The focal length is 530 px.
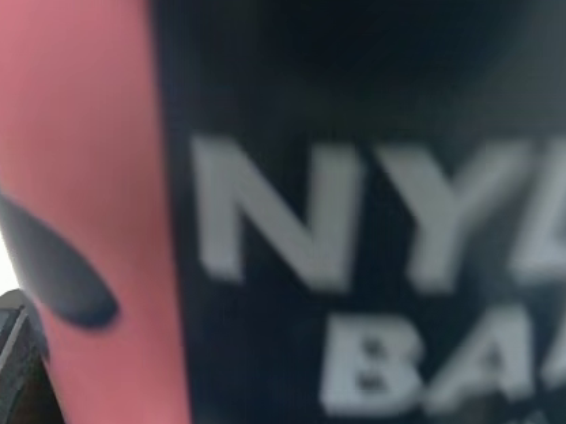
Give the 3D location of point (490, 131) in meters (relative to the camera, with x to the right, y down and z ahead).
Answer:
(0.015, -0.006, 0.042)

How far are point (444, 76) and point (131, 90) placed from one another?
0.073 feet

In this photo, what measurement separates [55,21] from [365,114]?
0.02m

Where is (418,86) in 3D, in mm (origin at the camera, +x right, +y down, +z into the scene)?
(9, -9, 39)

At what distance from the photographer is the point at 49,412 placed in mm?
63

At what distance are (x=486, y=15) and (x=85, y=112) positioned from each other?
2.9 cm

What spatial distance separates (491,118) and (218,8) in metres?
0.02

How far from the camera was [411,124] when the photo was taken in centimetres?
4.0

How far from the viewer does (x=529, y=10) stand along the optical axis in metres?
0.04

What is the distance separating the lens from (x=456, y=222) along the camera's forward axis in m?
0.04

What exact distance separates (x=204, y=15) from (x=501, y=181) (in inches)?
1.04

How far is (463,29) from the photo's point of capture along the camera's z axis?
3.8cm

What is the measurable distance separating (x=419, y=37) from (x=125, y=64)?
2.0cm

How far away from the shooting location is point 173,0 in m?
0.04

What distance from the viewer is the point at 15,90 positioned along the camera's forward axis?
4.2cm

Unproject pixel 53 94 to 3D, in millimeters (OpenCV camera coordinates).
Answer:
(-18, -9, 41)

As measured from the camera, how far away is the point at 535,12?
3.9 centimetres

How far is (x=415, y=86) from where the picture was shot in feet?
0.13
